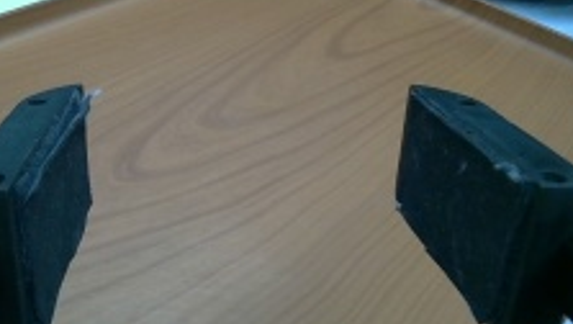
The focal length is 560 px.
What's nearer the camera in this picture, pixel (14, 299) or pixel (73, 45)? pixel (14, 299)
dist pixel (14, 299) to pixel (481, 243) (cm)? Number only. 6.8
Pixel (73, 45) to pixel (445, 153), how far (cm)? Number only. 23.0
Tell me how far into the scene pixel (402, 14) sits, measured from the camera. [cm] Number only. 35.2
What distance separates pixel (481, 243) from the camera (cm)? Number only. 8.8
Check whether pixel (445, 153) lies at a greater depth than pixel (368, 52). (yes/no) No
Work out how far pixel (371, 214) is from the camera's viewpoint. [cm] Number only. 22.6
Distance between pixel (371, 214) and pixel (402, 14) please
[cm] Number only. 17.3
